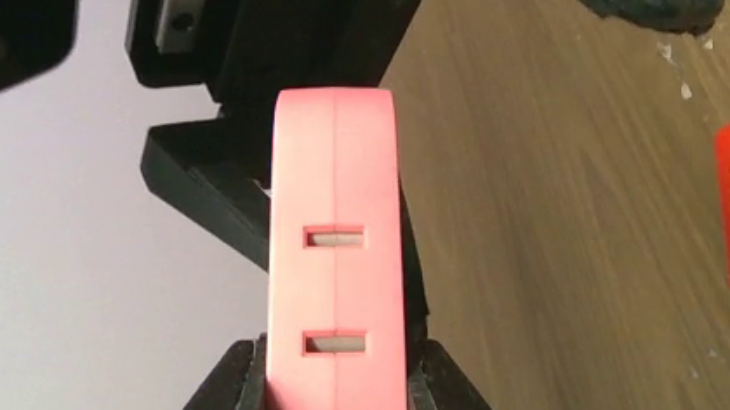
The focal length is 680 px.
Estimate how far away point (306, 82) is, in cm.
18.7
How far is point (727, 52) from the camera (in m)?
0.331
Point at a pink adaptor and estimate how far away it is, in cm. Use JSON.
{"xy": [346, 205], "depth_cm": 8.7}
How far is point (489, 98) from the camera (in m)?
0.489
